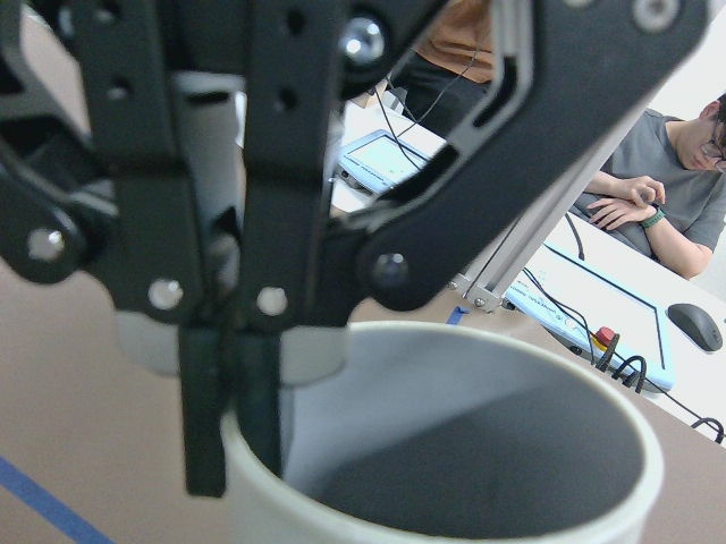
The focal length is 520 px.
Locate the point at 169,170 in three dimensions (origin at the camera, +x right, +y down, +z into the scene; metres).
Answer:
(-0.030, -0.015, 0.080)

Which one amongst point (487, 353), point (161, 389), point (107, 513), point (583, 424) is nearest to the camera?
point (583, 424)

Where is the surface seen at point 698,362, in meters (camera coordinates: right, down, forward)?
(0.563, 0.155, 0.883)

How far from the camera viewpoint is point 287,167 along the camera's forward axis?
0.076 m

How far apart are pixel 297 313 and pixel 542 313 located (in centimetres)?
71.6

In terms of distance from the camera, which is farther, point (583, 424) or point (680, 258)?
point (680, 258)

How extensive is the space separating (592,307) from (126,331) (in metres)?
0.828

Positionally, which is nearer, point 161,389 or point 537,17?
point 537,17

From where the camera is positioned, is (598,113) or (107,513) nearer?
(598,113)

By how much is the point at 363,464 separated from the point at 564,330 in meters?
0.653

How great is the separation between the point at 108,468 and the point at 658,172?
4.520ft

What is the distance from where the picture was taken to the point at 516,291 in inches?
30.15

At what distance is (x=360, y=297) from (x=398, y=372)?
0.067 meters

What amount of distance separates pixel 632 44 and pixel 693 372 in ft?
3.123

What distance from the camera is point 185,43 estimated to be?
0.075 metres

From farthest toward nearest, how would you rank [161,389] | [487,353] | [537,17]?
[161,389]
[487,353]
[537,17]

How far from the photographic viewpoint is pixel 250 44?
0.070 metres

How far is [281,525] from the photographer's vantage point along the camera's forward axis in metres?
0.080

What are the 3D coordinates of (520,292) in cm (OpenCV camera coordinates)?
(22.7, 3.3, 76.7)

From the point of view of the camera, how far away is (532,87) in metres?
0.069

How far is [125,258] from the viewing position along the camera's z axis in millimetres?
89

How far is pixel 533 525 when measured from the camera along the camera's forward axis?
0.459 ft

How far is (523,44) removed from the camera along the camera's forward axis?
0.069 meters
